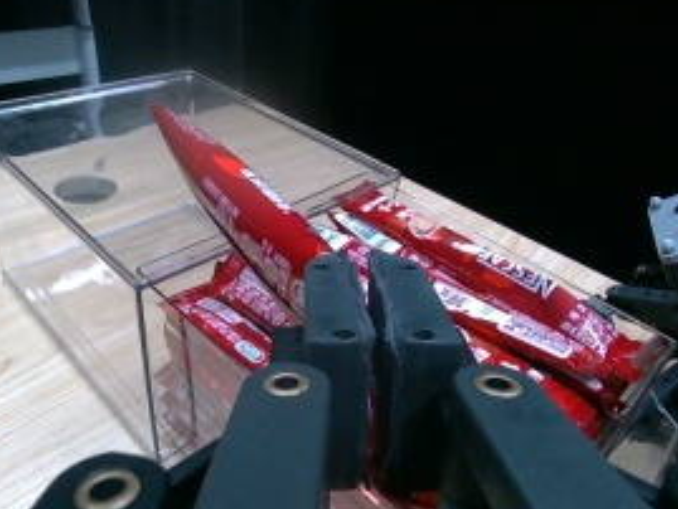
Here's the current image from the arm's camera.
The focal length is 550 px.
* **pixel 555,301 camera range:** 22.2 centimeters.
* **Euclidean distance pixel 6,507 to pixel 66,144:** 20.8 centimeters.
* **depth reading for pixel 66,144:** 32.9 centimeters.
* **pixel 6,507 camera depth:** 22.6 centimeters.
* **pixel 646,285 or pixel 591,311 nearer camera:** Pixel 591,311.
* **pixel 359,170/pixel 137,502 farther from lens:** Pixel 359,170.
